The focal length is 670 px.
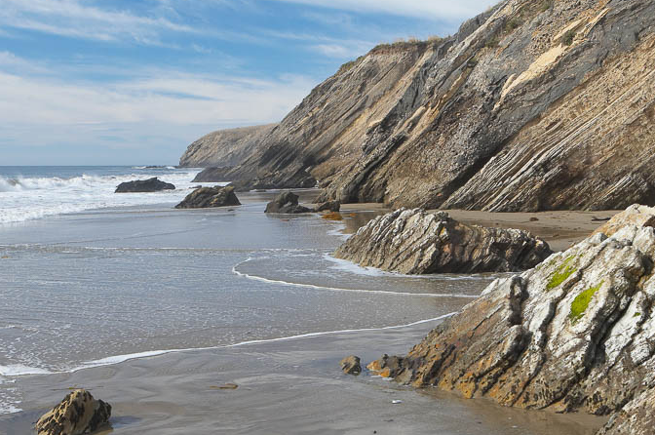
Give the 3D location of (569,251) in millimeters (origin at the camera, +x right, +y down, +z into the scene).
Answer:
(2283, 315, 6176)

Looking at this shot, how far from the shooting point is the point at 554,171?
2099 centimetres

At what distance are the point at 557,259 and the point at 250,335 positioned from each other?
3734 millimetres

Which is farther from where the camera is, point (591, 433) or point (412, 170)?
point (412, 170)

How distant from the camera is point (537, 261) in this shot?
12511 millimetres

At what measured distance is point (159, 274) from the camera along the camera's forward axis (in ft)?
41.1

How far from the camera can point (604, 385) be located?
16.2ft

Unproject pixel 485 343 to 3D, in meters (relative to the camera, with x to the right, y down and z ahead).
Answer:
(1.39, 1.10, 5.75)

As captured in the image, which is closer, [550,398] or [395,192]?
[550,398]

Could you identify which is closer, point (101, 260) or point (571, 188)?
point (101, 260)

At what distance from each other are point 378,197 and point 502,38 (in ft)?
26.3

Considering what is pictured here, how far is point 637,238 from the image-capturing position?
5834mm

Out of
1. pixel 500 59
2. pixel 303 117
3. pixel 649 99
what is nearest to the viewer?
pixel 649 99

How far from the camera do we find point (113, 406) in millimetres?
5656

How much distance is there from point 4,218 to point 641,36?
23.0 m

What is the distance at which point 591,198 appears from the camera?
20.7 meters

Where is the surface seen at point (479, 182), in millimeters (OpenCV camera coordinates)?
(5268, -1199, 23072)

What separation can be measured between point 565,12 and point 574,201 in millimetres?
6964

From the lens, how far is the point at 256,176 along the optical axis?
49.5 meters

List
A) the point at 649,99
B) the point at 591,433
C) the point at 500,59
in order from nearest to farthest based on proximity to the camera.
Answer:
the point at 591,433 → the point at 649,99 → the point at 500,59

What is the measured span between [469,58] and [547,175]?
316 inches

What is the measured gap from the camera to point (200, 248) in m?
16.7

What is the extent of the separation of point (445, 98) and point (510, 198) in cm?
556
